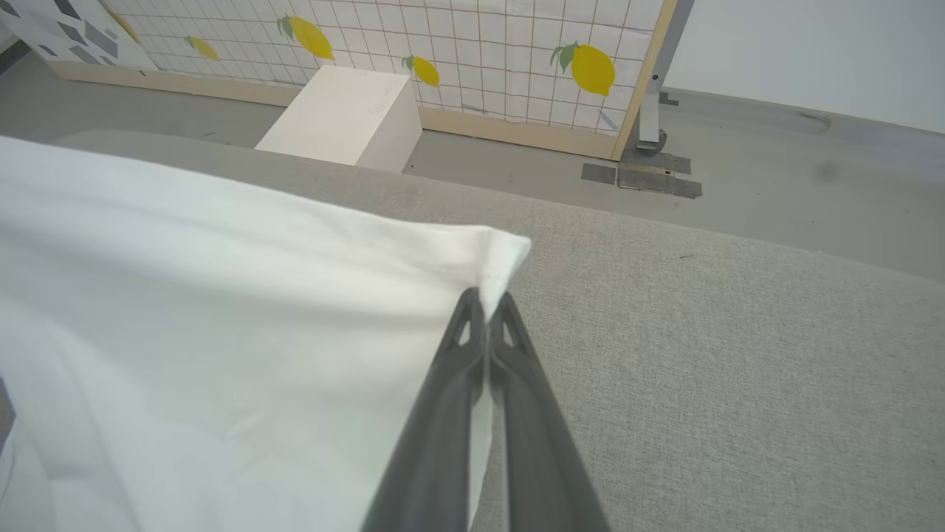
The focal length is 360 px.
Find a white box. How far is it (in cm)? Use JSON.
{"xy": [348, 118], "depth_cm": 73.1}
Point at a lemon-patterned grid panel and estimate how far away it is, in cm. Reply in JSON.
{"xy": [479, 51], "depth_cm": 69.0}
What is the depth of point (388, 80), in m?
0.781
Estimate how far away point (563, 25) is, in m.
0.605
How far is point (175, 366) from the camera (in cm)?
22.0
